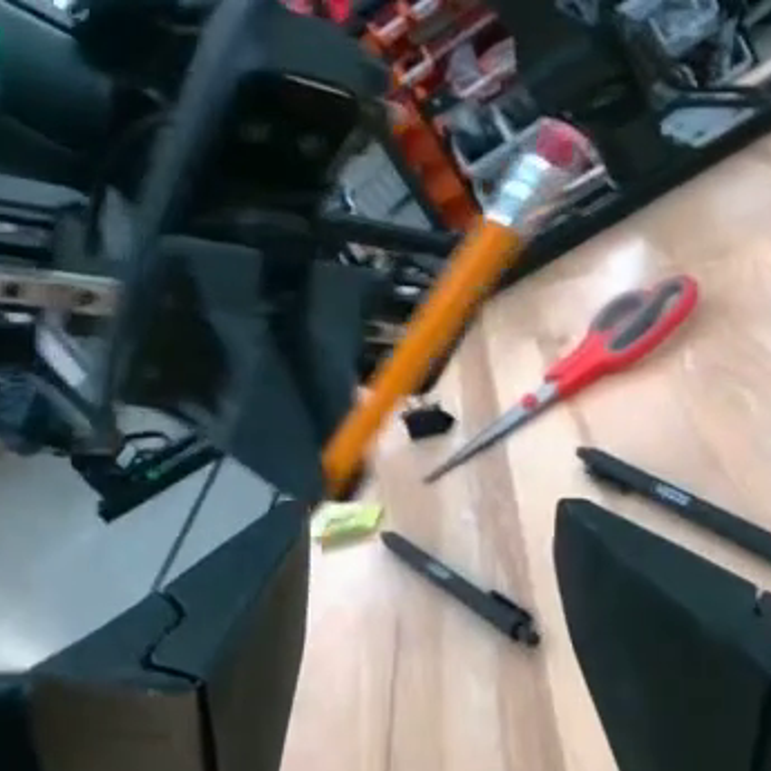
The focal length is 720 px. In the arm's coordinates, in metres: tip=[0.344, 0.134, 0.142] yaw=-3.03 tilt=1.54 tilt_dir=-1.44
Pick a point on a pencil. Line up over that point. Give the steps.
Pencil: pixel (450, 291)
Going straight down, the gripper lands: below the picture
Gap right in the picture ≈ 0.020 m
Gap up in the picture ≈ 0.053 m
Picture right, in the arm's axes = (cos(yaw), sin(yaw)) = (cos(-3.03), sin(-3.03)) = (-0.994, -0.111)
Picture up, in the arm's axes = (-sin(yaw), cos(yaw)) = (0.111, -0.994)
Move = gap right × picture right + gap up × picture up = 0.020 × (-0.994, -0.111) + 0.053 × (0.111, -0.994) = (-0.014, -0.055) m
New position = tip + move = (0.344, 0.134) + (-0.014, -0.055) = (0.330, 0.079) m
Distance to move = √((-0.014)² + (-0.055)²) = 0.057 m
Already lined up (within 0.02 m)? 0.057 ≥ 0.02, so no
